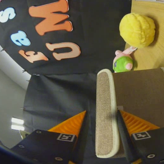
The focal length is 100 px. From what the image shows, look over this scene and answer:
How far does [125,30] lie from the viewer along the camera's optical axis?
10.84 inches

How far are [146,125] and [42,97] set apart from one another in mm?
1279

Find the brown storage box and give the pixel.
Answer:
(146, 96)

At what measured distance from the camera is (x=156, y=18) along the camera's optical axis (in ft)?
0.672

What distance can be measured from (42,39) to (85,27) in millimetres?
400

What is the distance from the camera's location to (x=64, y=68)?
3.945 ft

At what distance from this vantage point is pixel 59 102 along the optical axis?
1.172 m

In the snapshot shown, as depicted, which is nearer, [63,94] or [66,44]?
[66,44]

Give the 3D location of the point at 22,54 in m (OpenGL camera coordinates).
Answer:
(-0.686, 0.323, -1.001)

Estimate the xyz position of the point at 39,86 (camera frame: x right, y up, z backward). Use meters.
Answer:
(-0.564, -0.074, -1.305)

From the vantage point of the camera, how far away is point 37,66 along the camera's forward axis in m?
1.197

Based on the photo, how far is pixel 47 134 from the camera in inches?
3.05

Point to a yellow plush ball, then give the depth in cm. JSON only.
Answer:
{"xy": [137, 29], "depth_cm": 23.4}

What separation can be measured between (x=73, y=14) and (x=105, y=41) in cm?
36.8

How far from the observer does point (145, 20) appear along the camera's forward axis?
20.6 centimetres

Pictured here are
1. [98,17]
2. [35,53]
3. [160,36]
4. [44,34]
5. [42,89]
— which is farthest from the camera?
[42,89]

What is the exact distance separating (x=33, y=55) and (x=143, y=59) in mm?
1029

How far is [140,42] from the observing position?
260mm

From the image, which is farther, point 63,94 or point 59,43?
point 63,94
